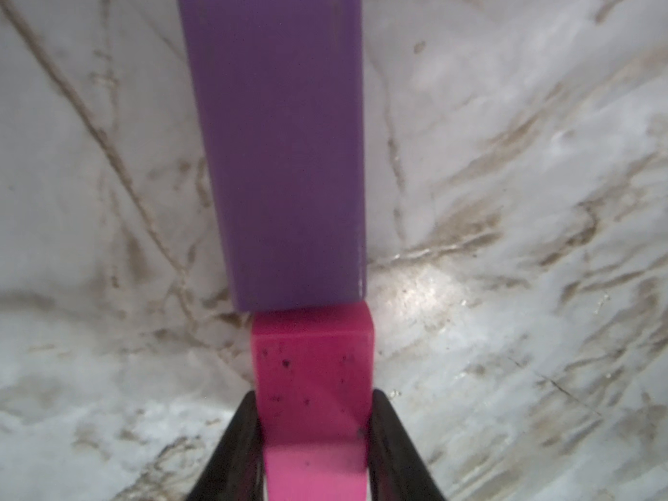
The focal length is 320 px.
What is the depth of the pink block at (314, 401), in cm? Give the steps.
Real size ~ 2.8 cm
Endpoints: (257, 401), (371, 401)
Apparent size = 371 - 257 = 114 px
Distance = focal length * real size / apparent size = 320 * 2.8 / 114 = 7.9 cm
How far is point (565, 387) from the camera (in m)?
0.103
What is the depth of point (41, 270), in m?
0.080
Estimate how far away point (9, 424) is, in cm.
9.7
